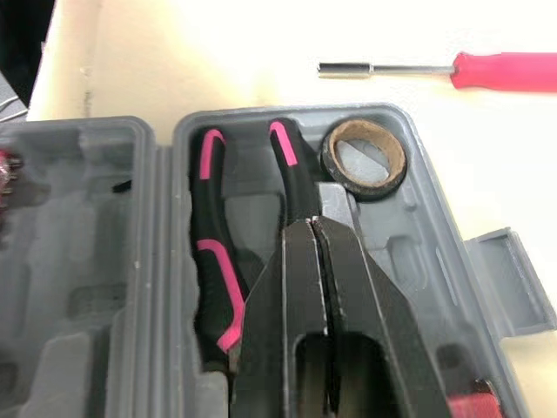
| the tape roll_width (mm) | 42 |
